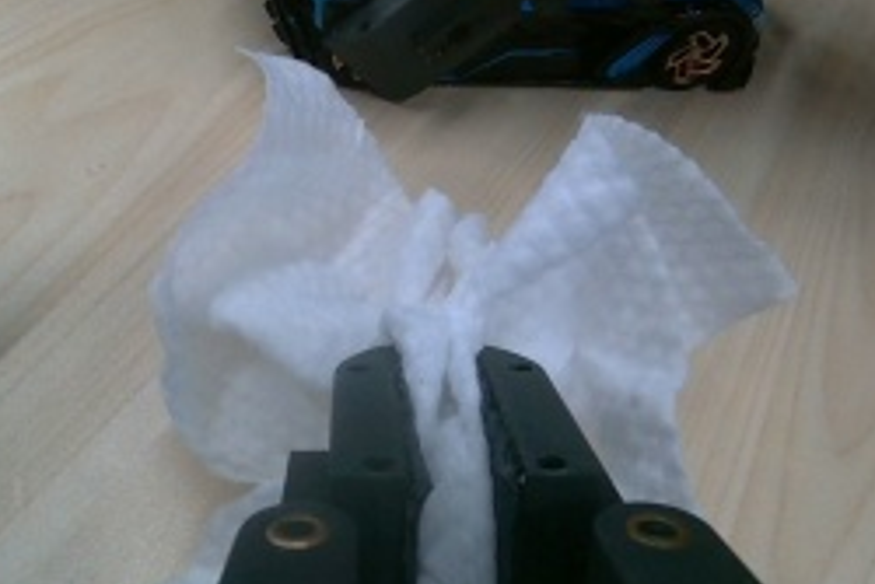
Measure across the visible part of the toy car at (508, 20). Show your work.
Actual span ≈ 12.3 cm
Edges: (274, 20), (757, 20)
Span in pixels = 757 - 274 = 483 px
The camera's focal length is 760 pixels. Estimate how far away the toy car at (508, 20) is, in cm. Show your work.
Depth = focal length * actual span / span in pixels = 760 * 12.3 / 483 = 19.4 cm
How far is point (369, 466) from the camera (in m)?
0.078
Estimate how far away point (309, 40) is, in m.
0.184
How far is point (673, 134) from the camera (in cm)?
20.2
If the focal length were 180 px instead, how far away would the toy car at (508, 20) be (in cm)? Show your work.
Depth = focal length * actual span / span in pixels = 180 * 12.3 / 483 = 4.6 cm
